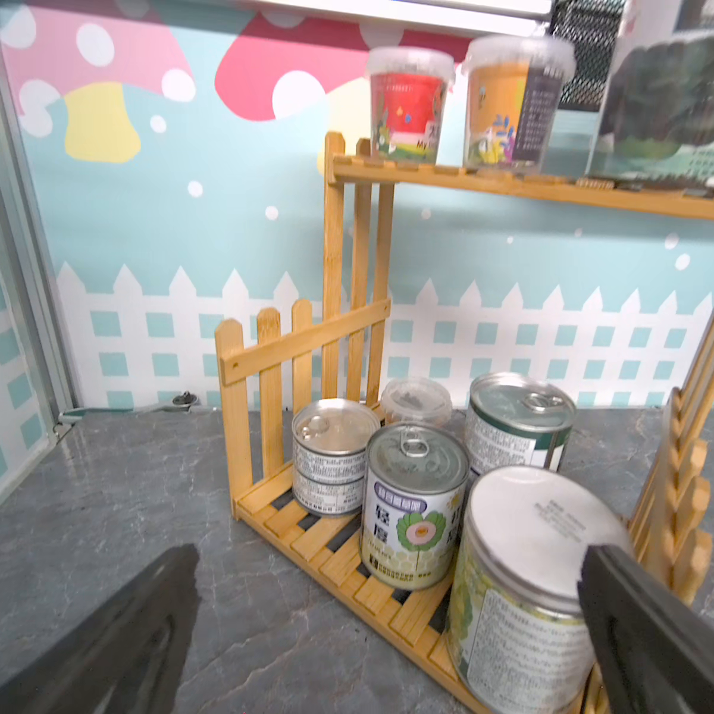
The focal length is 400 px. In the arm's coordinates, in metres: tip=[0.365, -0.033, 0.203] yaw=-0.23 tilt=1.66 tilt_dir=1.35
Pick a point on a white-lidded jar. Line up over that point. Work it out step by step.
White-lidded jar: at (519, 645)
Where the gripper would land: below the image
Gap right in the image ≈ 0.072 m
Gap up in the image ≈ 0.061 m
Image right, in the arm's axes = (cos(yaw), sin(yaw)) = (cos(-0.23), sin(-0.23)) = (0.974, -0.228)
Image up, in the arm's axes = (-sin(yaw), cos(yaw)) = (0.228, 0.974)
Move = gap right * image right + gap up * image up = 0.072 * (0.974, -0.228) + 0.061 * (0.228, 0.974) = (0.084, 0.043) m
Target = tip + move = (0.365, -0.033) + (0.084, 0.043) = (0.449, 0.010) m
Length of the move = sqrt(0.084^2 + 0.043^2) = 0.094 m
Already lined up (within 0.02 m)? 0.094 >= 0.02, so no
